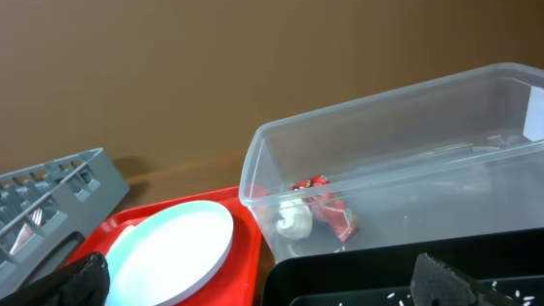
distance camera the spot at (x=417, y=288)
Report lengths in centimetres. No need to be exact. Return JSON.
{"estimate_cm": 9}
distance camera the spot at (x=62, y=304)
Report lengths in centimetres. No need to be exact. Return JSON.
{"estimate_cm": 7}
distance camera the spot at (x=74, y=217)
Report lengths in centimetres. No need to be exact. Return JSON.
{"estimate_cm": 50}
distance camera the spot at (x=267, y=3)
Report lengths in centimetres. No need to be exact. Return JSON.
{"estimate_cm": 51}
distance camera the spot at (x=58, y=257)
Report lengths in centimetres. No need to be exact. Return JSON.
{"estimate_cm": 46}
